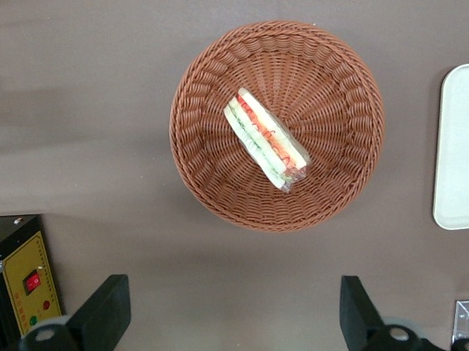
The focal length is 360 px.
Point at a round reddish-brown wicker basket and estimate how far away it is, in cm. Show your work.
Pixel: (336, 78)
Endpoints: (169, 126), (384, 126)
Size in the image = 384 - 169 = 215 px
Real size ~ 29.1 cm
Depth = focal length * real size / size in the image = 360 * 29.1 / 215 = 48.7 cm
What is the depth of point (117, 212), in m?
0.57
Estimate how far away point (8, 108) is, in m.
0.52
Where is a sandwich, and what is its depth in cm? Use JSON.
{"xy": [266, 139], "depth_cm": 45.4}
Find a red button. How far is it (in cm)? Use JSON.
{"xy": [30, 282], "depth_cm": 52.5}
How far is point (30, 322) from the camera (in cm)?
51.7
